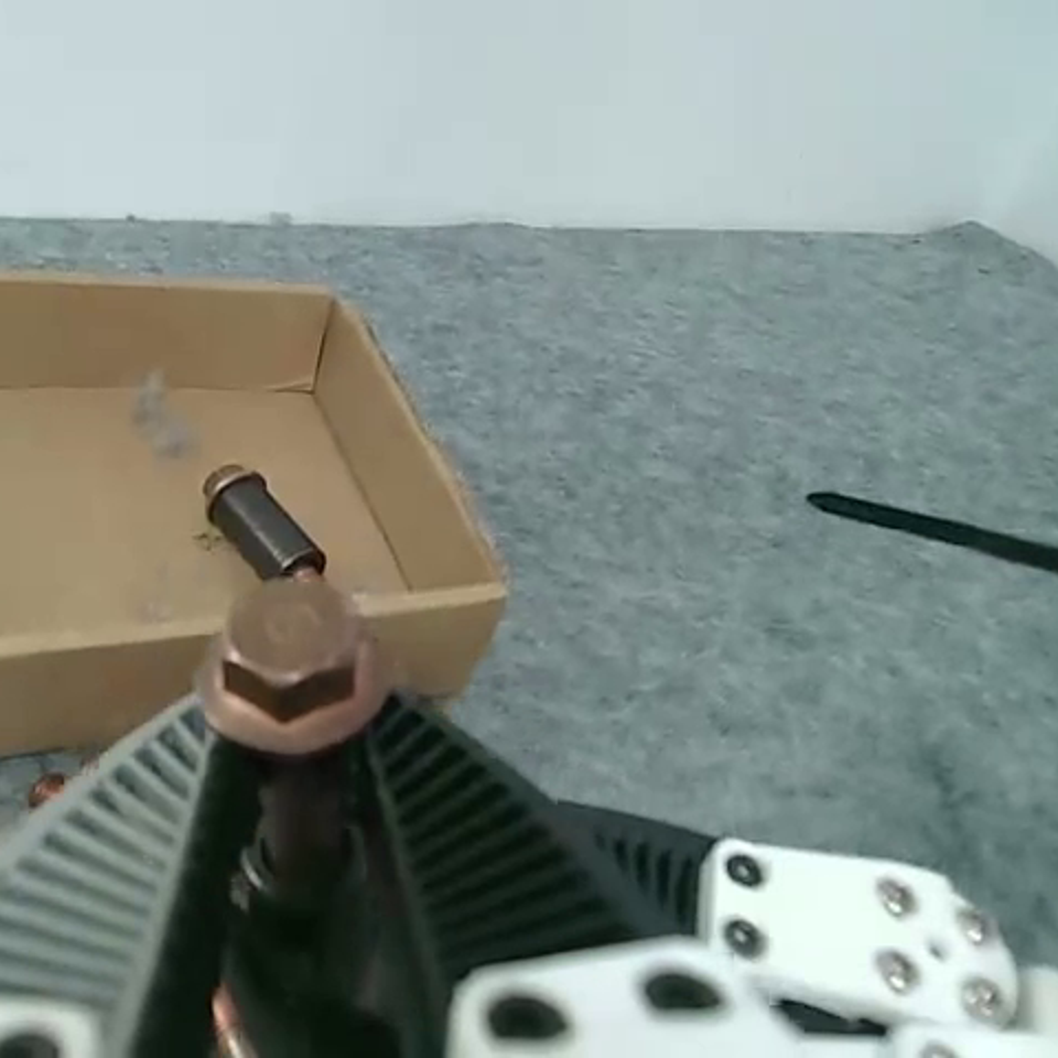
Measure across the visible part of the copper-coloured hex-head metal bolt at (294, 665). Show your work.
Actual span ≈ 2.0 cm
Edges: (204, 711), (364, 631)
Span in pixels = √((364 − 204)² + (711 − 631)²) = 179 px
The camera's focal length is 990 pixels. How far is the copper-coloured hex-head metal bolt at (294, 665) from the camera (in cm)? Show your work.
Depth = focal length × actual span ÷ span in pixels = 990 × 2.0 ÷ 179 = 11.1 cm
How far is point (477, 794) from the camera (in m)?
0.097
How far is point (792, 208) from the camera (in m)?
0.601
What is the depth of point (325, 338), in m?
0.346
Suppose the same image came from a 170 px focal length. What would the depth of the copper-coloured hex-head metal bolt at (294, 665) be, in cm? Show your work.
Depth = focal length × actual span ÷ span in pixels = 170 × 2.0 ÷ 179 = 1.9 cm
